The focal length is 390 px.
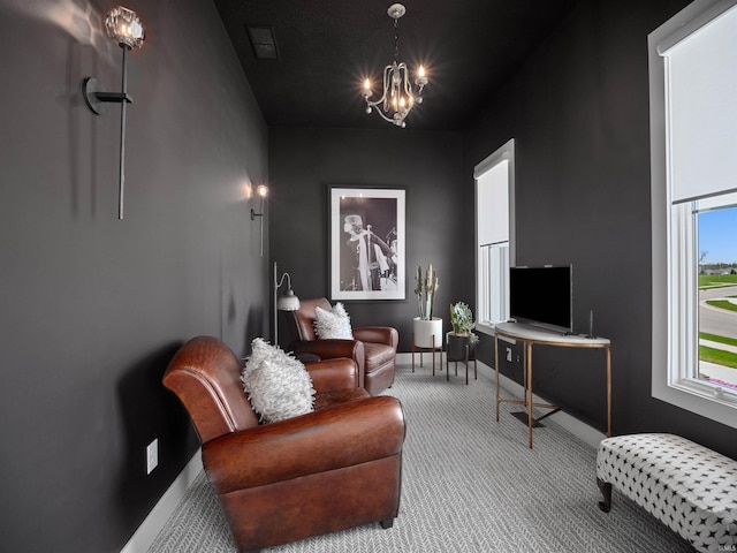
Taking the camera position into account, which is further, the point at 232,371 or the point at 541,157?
the point at 541,157

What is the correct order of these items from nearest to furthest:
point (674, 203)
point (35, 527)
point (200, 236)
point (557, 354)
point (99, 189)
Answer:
point (35, 527), point (99, 189), point (674, 203), point (200, 236), point (557, 354)

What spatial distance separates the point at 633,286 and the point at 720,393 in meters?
0.70

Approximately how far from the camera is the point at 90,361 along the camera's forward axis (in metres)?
1.35

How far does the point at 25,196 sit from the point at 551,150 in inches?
132

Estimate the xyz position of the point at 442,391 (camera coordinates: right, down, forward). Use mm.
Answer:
(763, 1177, 3988)

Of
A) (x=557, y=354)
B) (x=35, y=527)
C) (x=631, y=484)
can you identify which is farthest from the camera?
(x=557, y=354)

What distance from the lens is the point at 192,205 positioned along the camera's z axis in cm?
233

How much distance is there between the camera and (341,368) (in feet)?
8.43

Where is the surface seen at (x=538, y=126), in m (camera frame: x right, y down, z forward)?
(1.48, -1.31, 3.39)

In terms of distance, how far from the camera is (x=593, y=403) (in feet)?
8.79

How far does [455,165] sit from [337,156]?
158cm

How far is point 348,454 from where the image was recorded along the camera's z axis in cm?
158

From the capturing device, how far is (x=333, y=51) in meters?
3.32

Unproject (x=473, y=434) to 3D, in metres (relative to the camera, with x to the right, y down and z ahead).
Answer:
(0.79, 1.19, 2.91)

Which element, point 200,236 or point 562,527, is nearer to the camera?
point 562,527

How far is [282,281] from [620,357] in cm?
362

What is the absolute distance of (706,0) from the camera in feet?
6.07

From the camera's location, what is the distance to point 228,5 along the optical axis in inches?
108

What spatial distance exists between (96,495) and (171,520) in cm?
69

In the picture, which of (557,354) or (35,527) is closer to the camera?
(35,527)

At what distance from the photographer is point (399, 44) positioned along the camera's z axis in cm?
323

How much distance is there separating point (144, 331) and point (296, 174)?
3.63 metres
